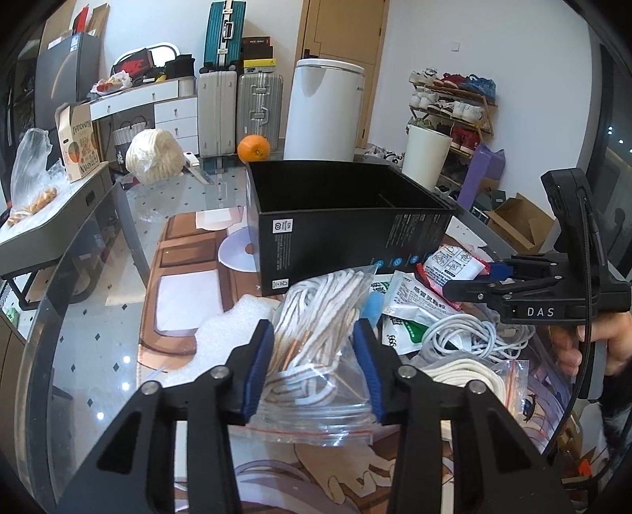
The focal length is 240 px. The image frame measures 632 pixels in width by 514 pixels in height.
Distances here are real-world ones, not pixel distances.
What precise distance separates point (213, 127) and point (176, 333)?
1861 mm

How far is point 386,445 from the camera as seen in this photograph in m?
0.108

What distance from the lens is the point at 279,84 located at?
4.819 ft

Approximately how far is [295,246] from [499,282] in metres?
0.160

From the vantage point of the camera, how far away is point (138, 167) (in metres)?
0.312

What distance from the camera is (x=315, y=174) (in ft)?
0.835

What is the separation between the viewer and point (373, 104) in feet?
7.316

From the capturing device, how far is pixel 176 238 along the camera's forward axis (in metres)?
0.234

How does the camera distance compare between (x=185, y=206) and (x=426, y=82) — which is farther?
(x=426, y=82)

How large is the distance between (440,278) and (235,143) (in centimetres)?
191.5

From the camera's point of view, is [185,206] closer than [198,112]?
Yes

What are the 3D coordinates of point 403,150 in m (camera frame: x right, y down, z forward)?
(0.852, -1.079, 2.056)

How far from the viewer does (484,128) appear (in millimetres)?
1115

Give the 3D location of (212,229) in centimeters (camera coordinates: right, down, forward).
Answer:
(-11.5, -3.8, 25.4)

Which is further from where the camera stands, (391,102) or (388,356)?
(391,102)

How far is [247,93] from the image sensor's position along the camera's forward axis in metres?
1.430

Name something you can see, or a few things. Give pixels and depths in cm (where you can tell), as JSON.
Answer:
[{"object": "wooden door", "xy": [343, 31]}, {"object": "shoe rack", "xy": [450, 106], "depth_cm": 118.8}, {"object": "black box", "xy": [343, 225], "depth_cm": 16.5}, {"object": "white bin", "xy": [325, 110], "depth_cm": 36.3}, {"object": "glass table", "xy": [79, 316]}]

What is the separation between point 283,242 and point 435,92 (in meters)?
1.909
